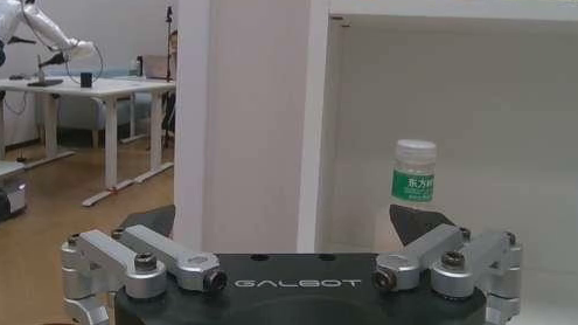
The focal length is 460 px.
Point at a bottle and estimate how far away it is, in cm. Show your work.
Location: (412, 188)
Endpoints: (391, 192), (432, 204)
Size in the image = sqrt((432 - 391)^2 + (204 - 192)^2) = 43 px
Actual size ≈ 4.1 cm
Distance from the camera = focal length * actual size / size in the image = 460 * 4.1 / 43 = 43.9 cm
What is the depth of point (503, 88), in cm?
63.1
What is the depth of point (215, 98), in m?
0.751
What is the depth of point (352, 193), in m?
0.700
